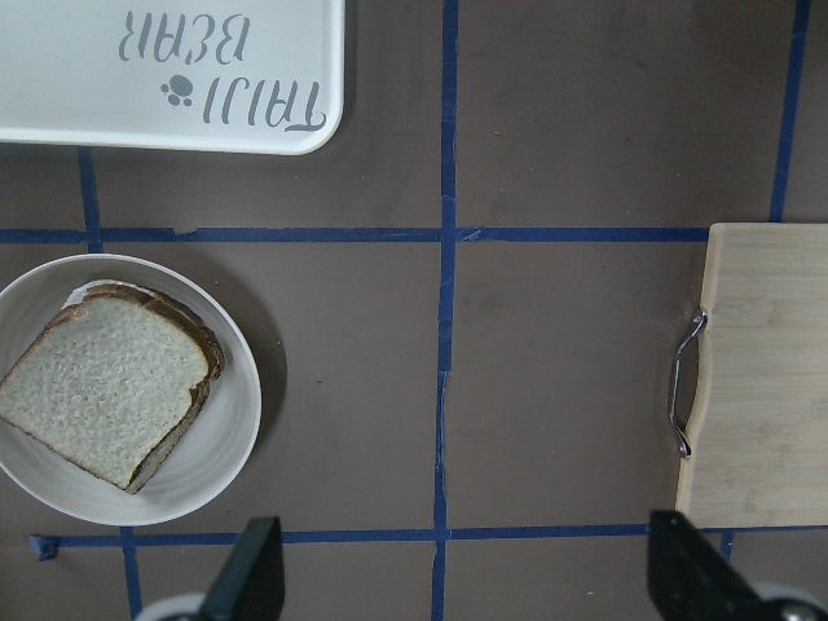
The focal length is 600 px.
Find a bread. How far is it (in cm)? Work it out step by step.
Pixel: (110, 384)
Edge pixels: (42, 331), (191, 423)
Apparent span = √((191 − 42)² + (423 − 331)²) = 175 px
True span ≈ 11.0 cm
Distance from the camera = focal length × true span ÷ apparent span = 600 × 11.0 ÷ 175 = 37.7 cm
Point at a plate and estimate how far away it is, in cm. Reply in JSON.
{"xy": [211, 453], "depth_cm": 44.8}
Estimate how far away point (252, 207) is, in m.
0.42
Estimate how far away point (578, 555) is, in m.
0.49
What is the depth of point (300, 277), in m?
0.43
